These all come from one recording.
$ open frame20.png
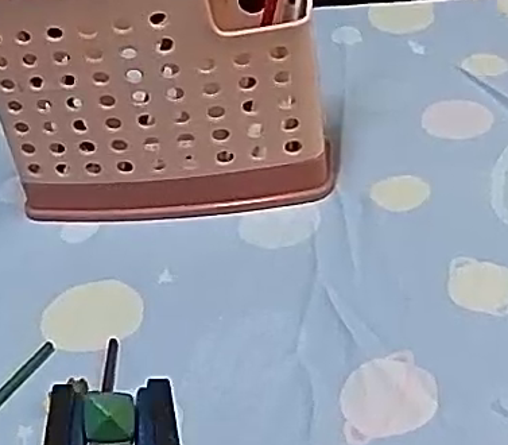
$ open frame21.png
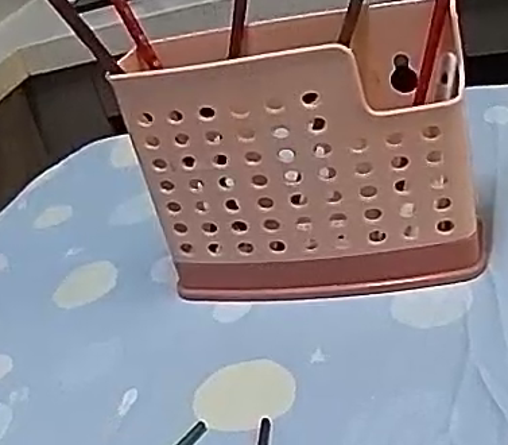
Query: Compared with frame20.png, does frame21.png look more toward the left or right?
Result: Left.
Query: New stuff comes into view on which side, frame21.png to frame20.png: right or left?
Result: Right.
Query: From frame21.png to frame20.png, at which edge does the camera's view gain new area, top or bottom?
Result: Bottom.
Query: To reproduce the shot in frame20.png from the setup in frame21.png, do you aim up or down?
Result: Down.
